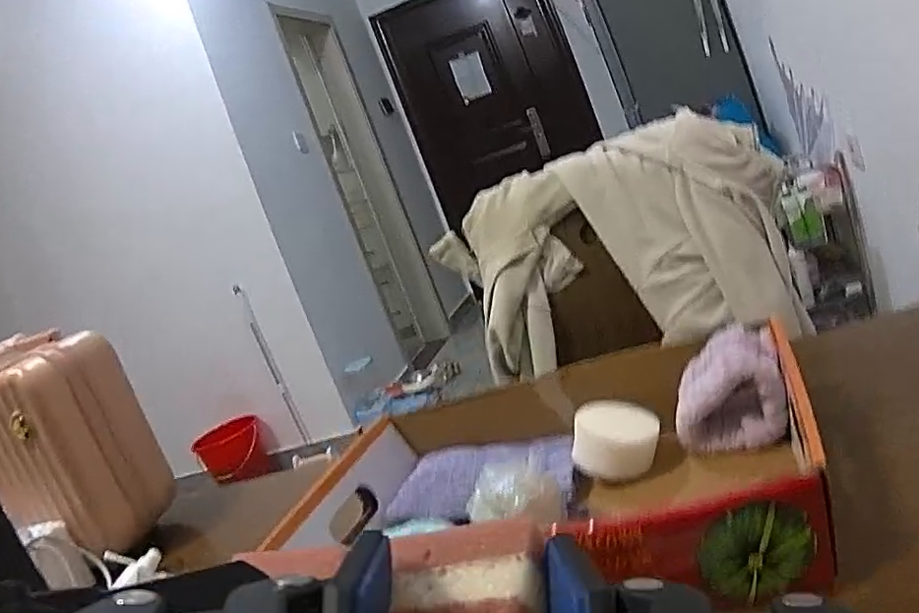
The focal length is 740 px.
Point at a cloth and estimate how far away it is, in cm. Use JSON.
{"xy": [730, 391], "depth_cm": 46.1}
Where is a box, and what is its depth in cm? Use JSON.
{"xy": [713, 523], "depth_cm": 32.3}
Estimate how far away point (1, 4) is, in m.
2.65
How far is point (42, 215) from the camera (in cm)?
299.8
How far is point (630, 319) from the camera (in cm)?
115.3
